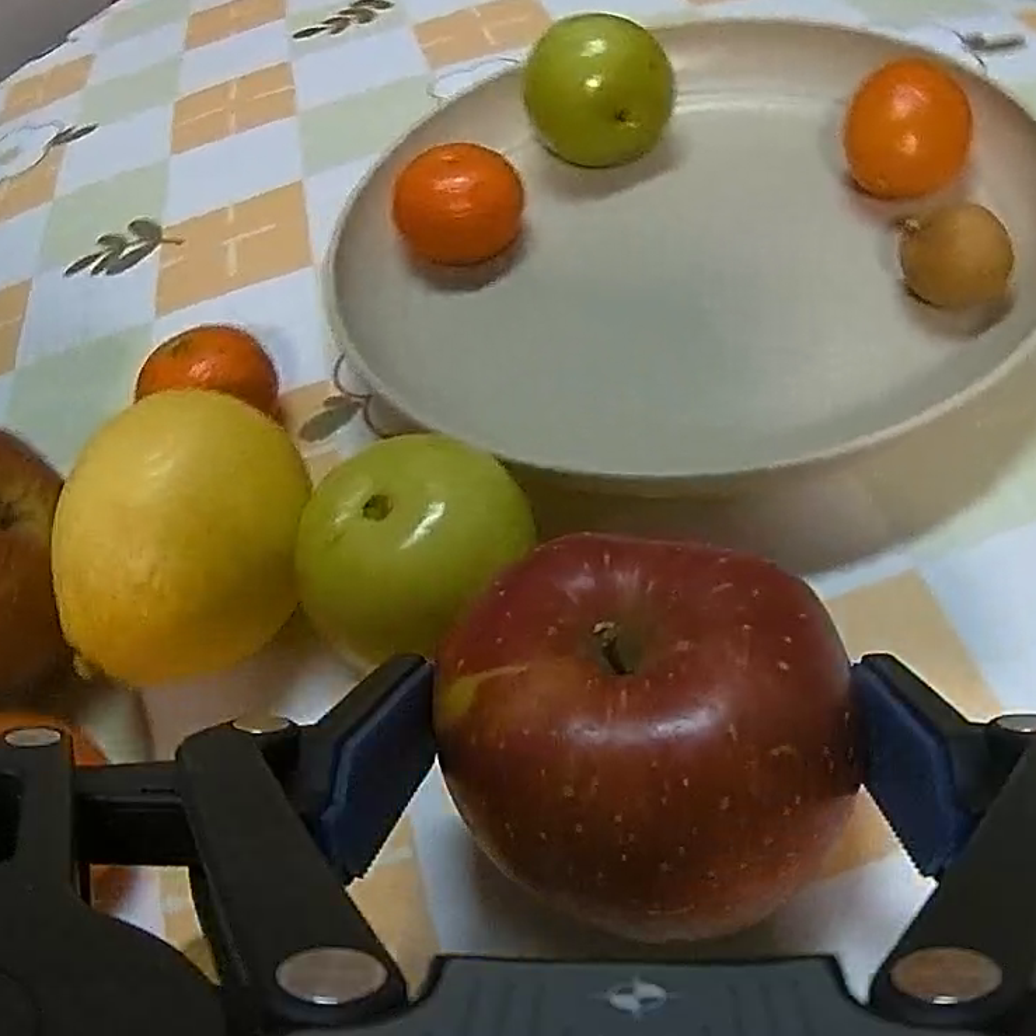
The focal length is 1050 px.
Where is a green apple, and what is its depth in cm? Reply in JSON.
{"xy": [421, 520], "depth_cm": 18.4}
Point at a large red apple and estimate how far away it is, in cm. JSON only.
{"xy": [646, 735], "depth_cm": 11.4}
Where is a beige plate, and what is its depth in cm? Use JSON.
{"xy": [701, 311], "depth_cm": 26.7}
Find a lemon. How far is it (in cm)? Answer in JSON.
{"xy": [180, 508], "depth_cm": 18.5}
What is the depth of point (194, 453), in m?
0.190
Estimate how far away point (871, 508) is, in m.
0.221
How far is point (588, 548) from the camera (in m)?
0.137
